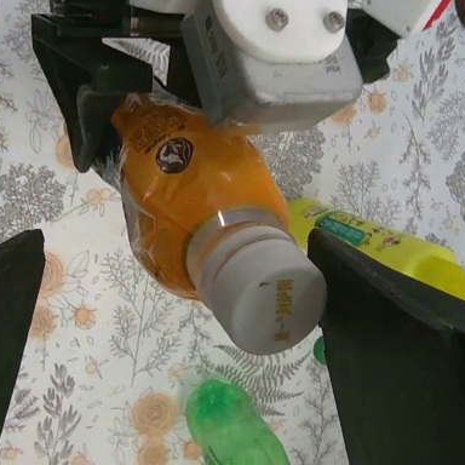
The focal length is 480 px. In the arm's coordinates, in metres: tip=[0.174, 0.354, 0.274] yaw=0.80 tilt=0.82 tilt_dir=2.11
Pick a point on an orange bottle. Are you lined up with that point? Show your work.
Orange bottle: pixel (206, 210)
Where the gripper would land if lowered vertically: (174, 240)
Offset right in the picture ≈ 0.006 m
Offset up in the picture ≈ 0.011 m
Picture right, in the arm's axes = (cos(yaw), sin(yaw)) = (cos(0.80), sin(0.80)) = (0.697, 0.717)
Picture up, in the arm's axes = (-sin(yaw), cos(yaw)) = (-0.717, 0.697)
Move = offset right × picture right + offset up × picture up = 0.006 × (0.697, 0.717) + 0.011 × (-0.717, 0.697) = (-0.004, 0.012) m
New position = tip + move = (0.174, 0.354) + (-0.004, 0.012) = (0.170, 0.366) m
Length of the move = √((-0.004)² + 0.012²) = 0.013 m
Lined up (within 0.02 m)? 0.013 < 0.02, so yes
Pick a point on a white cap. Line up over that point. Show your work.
White cap: pixel (263, 290)
Where the gripper would land if lowered vertically: (174, 240)
Offset right in the picture ≈ 0.010 m
Offset up in the picture ≈ -0.003 m
Picture right, in the arm's axes = (cos(yaw), sin(yaw)) = (cos(0.80), sin(0.80)) = (0.697, 0.717)
Picture up, in the arm's axes = (-sin(yaw), cos(yaw)) = (-0.717, 0.697)
Move = offset right × picture right + offset up × picture up = 0.010 × (0.697, 0.717) + (-0.003) × (-0.717, 0.697) = (0.009, 0.005) m
New position = tip + move = (0.174, 0.354) + (0.009, 0.005) = (0.183, 0.359) m
Length of the move = √(0.009² + 0.005²) = 0.010 m
Lined up already (within 0.02 m)? 0.010 < 0.02, so yes
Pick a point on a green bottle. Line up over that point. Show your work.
Green bottle: pixel (233, 435)
Where the gripper would land if lowered vertically: (174, 240)
Offset right in the picture ≈ 0.094 m
Offset up in the picture ≈ -0.197 m
Picture right, in the arm's axes = (cos(yaw), sin(yaw)) = (cos(0.80), sin(0.80)) = (0.697, 0.717)
Picture up, in the arm's axes = (-sin(yaw), cos(yaw)) = (-0.717, 0.697)
Move = offset right × picture right + offset up × picture up = 0.094 × (0.697, 0.717) + (-0.197) × (-0.717, 0.697) = (0.207, -0.070) m
New position = tip + move = (0.174, 0.354) + (0.207, -0.070) = (0.381, 0.284) m
Length of the move = √(0.207² + (-0.070)²) = 0.219 m
Lined up already (within 0.02 m)? 0.219 ≥ 0.02, so no
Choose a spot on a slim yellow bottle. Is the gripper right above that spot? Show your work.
Slim yellow bottle: pixel (415, 258)
Where the gripper would land if lowered vertically: (174, 240)
Offset right in the picture ≈ 0.175 m
Offset up in the picture ≈ -0.041 m
Picture right, in the arm's axes = (cos(yaw), sin(yaw)) = (cos(0.80), sin(0.80)) = (0.697, 0.717)
Picture up, in the arm's axes = (-sin(yaw), cos(yaw)) = (-0.717, 0.697)
Move = offset right × picture right + offset up × picture up = 0.175 × (0.697, 0.717) + (-0.041) × (-0.717, 0.697) = (0.151, 0.097) m
New position = tip + move = (0.174, 0.354) + (0.151, 0.097) = (0.325, 0.451) m
Length of the move = √(0.151² + 0.097²) = 0.179 m
Lined up (within 0.02 m)? 0.179 ≥ 0.02, so no
